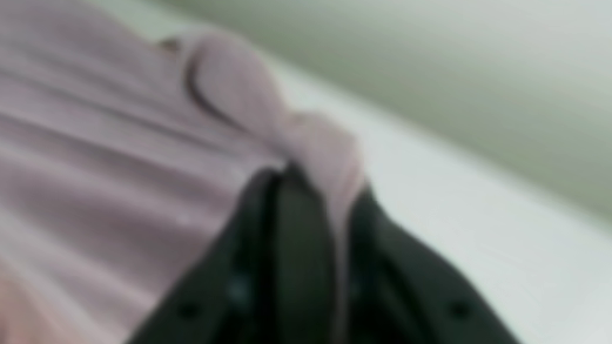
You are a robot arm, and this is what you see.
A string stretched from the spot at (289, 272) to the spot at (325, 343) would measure 1.2 cm.
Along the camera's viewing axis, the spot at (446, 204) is 52.0 cm out.
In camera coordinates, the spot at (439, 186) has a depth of 53.3 cm.
